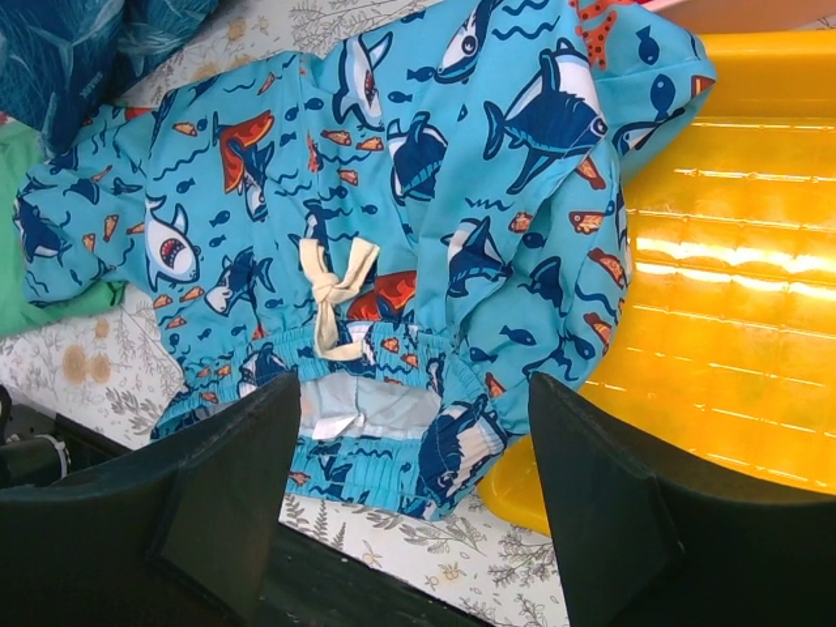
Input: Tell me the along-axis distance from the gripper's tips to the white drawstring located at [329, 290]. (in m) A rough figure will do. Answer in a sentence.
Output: The remaining forward travel before the fingers are even with the white drawstring located at [329, 290] is 0.15 m.
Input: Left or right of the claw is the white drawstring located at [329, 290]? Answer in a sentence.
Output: Aligning the TCP with the white drawstring located at [329, 290] requires a shift to the left.
